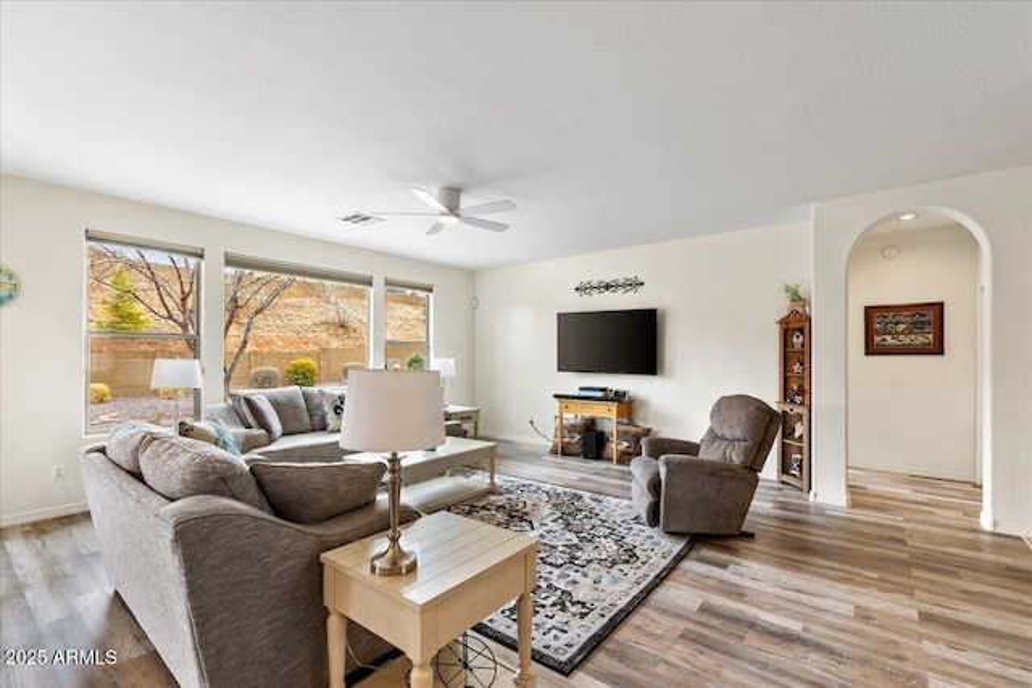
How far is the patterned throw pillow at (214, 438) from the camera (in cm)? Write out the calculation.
Edges: (177, 424), (240, 448)
True span ≈ 40.8 cm
Span in pixels = √((240 - 177)² + (448 - 424)²) = 67 px
Focal length ≈ 450 px
Distance = focal length · true span / span in pixels = 450 · 40.8 / 67 = 274.0 cm
